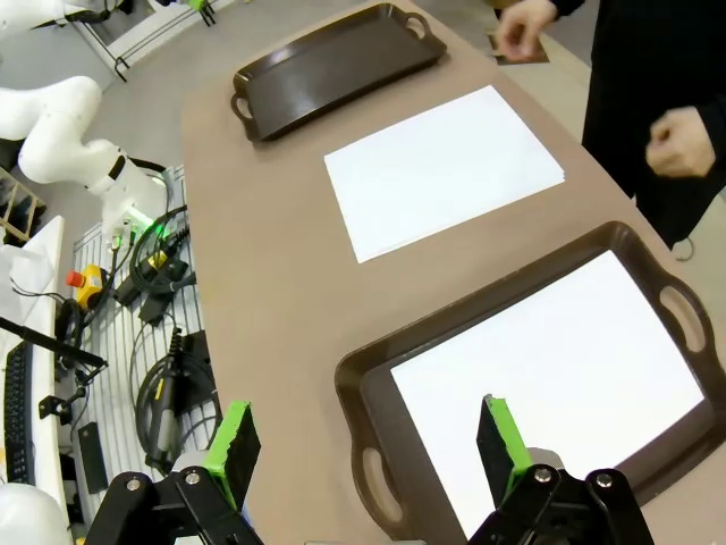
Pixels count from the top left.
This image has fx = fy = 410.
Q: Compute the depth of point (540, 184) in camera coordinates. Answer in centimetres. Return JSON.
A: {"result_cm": 49.9}
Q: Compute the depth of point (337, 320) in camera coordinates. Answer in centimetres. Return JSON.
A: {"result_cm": 50.0}
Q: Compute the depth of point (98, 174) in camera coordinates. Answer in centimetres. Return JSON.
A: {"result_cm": 72.2}
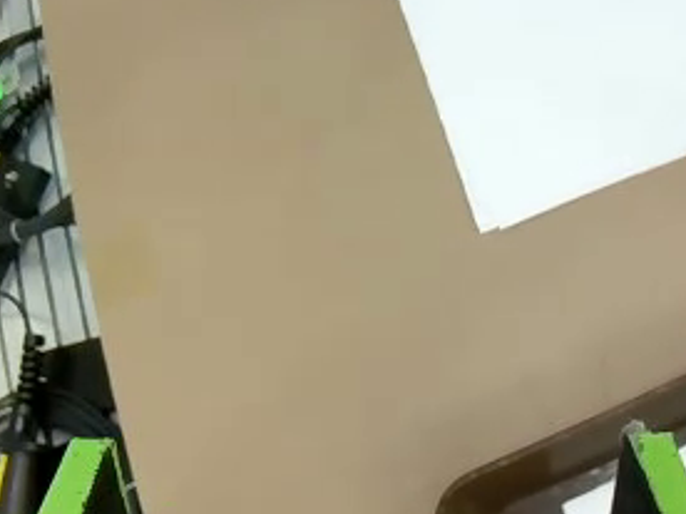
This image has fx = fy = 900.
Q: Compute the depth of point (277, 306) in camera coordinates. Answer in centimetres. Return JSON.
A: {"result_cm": 50.8}
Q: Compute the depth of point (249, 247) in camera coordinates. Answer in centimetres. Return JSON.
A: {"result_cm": 52.6}
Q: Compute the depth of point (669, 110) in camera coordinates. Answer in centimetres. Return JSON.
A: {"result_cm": 45.6}
